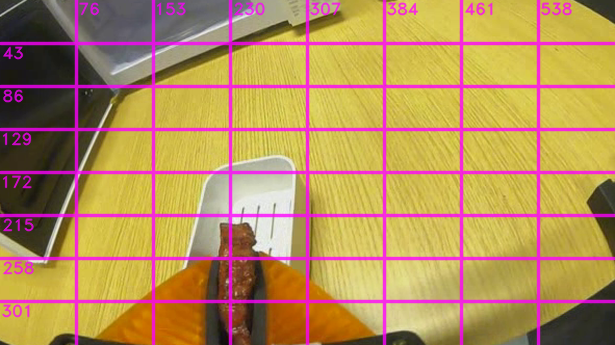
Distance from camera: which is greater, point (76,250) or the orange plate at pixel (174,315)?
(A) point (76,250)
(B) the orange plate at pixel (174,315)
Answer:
(A) point (76,250)
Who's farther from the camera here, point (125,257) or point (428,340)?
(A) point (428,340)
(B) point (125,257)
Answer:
(B) point (125,257)
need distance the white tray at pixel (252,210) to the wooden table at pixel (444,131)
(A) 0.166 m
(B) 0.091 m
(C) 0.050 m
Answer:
(A) 0.166 m
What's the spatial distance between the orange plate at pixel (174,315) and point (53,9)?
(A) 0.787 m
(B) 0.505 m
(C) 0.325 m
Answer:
(B) 0.505 m
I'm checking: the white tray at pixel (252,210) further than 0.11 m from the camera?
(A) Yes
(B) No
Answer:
(A) Yes
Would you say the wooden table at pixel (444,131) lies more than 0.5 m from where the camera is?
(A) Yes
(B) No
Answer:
(B) No
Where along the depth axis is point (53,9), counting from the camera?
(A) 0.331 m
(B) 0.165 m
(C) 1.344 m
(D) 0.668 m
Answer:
(A) 0.331 m
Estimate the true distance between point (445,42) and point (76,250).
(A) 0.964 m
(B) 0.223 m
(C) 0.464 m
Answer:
(C) 0.464 m
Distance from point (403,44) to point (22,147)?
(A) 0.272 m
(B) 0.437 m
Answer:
(B) 0.437 m
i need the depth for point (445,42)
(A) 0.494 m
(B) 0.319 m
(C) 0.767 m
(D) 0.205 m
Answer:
(B) 0.319 m
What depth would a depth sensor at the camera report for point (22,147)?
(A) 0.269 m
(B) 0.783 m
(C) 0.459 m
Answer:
(A) 0.269 m
